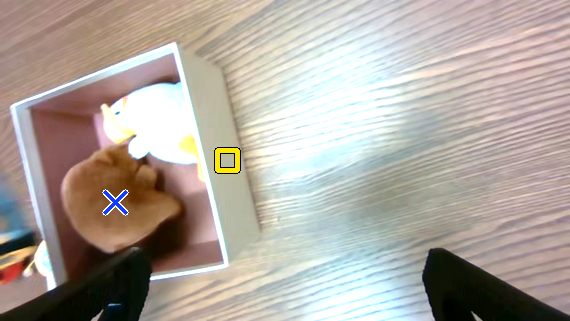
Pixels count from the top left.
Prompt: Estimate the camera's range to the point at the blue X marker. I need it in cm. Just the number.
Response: 28.5

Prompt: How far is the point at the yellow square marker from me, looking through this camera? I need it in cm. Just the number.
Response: 28.1

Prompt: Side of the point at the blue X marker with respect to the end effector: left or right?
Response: left

